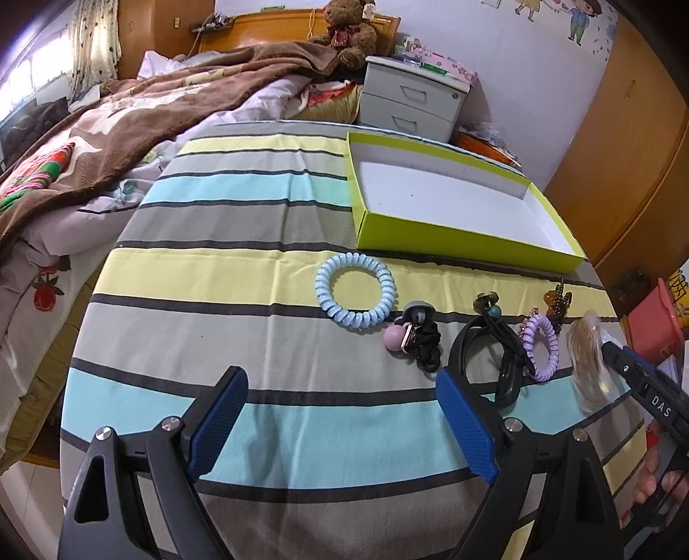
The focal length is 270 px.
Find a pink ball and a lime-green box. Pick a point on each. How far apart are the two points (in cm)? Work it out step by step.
Pink ball: pixel (393, 335), depth ≈ 14.7 cm
Lime-green box: pixel (420, 197), depth ≈ 24.5 cm
Difference in the image plane ≈ 13.1 cm
Depth difference = 24.5 - 14.7 = 9.8 cm
Straight-line distance = √(difference in the image plane² + depth difference²) = √(13.1² + 9.8²) = 16.4 cm
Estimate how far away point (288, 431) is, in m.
0.119
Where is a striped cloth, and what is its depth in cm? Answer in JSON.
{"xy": [340, 459], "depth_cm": 11.4}
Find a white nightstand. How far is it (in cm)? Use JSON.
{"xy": [405, 98], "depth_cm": 77.7}
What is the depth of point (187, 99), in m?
0.555
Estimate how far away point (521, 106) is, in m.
0.844
